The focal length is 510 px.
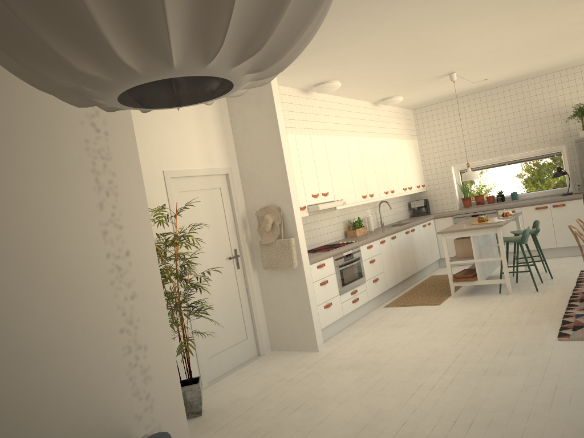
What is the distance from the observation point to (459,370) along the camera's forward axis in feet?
13.1

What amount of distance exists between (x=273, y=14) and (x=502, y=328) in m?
4.94

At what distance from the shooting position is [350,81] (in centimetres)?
620

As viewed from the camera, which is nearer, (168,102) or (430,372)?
(168,102)

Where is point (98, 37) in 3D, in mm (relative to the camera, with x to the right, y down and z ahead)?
(-200, -184, 523)

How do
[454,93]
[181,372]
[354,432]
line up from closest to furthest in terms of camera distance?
[354,432] → [181,372] → [454,93]

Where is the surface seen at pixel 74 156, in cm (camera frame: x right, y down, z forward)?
(-82, -22, 191)

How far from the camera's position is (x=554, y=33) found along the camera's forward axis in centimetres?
566

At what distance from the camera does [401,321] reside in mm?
5781

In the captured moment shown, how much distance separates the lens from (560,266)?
7.22 metres

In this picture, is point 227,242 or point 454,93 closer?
point 227,242

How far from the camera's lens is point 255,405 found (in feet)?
13.2

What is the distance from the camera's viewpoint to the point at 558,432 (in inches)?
112

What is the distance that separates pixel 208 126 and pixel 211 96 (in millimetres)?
4491

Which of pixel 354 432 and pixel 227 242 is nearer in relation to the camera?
pixel 354 432

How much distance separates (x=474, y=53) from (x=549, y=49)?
1.26m

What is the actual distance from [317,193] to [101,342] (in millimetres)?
4434

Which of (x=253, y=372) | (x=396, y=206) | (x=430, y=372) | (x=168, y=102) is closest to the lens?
(x=168, y=102)

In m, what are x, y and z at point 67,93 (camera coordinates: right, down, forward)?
(-0.28, -0.15, 0.63)

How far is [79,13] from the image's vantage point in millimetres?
504

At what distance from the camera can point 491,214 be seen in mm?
8290

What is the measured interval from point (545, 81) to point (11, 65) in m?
8.99

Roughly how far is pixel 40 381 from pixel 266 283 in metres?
3.81
